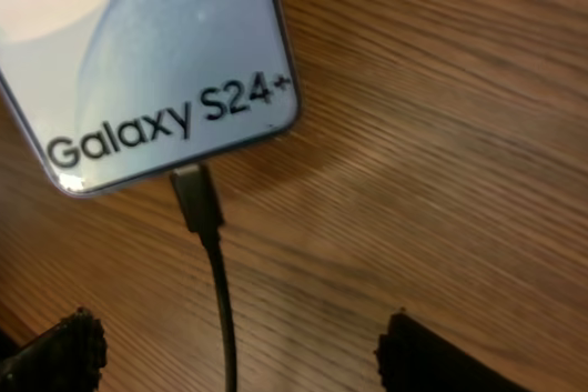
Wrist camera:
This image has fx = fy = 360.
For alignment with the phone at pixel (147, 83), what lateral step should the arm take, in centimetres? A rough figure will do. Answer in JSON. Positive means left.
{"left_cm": 3}
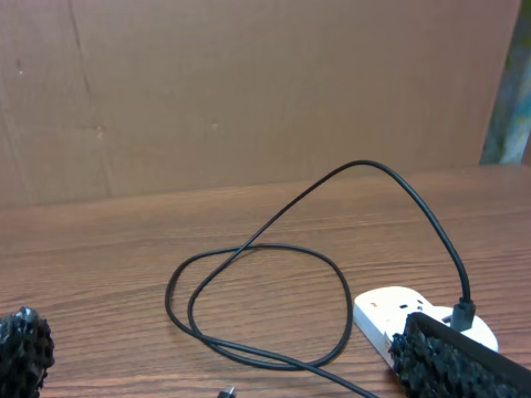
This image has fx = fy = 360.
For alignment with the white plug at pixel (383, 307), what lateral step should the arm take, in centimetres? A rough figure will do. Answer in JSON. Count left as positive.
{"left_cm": -14}
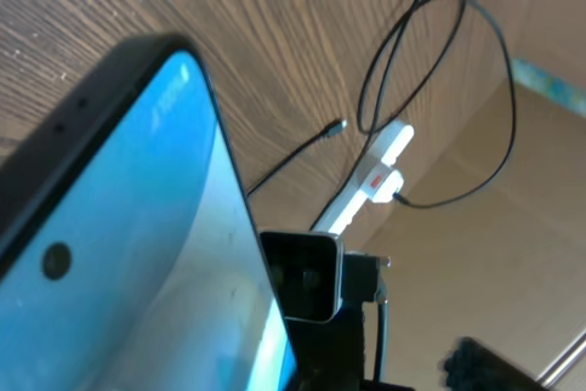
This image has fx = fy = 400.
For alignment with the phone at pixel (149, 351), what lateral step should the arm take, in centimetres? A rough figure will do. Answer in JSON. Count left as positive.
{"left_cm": 2}
